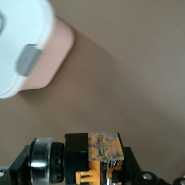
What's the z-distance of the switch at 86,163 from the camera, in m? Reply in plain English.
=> Relative to the camera, the switch at 86,163 sits at a depth of 0.128 meters.
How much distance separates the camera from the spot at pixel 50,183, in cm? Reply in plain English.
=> The spot at pixel 50,183 lies at roughly 13.3 centimeters from the camera.
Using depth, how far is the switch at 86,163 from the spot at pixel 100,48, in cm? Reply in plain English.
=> Measured point to point, the switch at 86,163 and the spot at pixel 100,48 are 39.8 centimeters apart.
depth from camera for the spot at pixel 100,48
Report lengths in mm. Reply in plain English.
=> Relative to the camera, the spot at pixel 100,48 sits at a depth of 494 millimeters.
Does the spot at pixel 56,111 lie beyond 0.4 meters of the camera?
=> Yes.
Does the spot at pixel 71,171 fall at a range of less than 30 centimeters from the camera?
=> Yes.
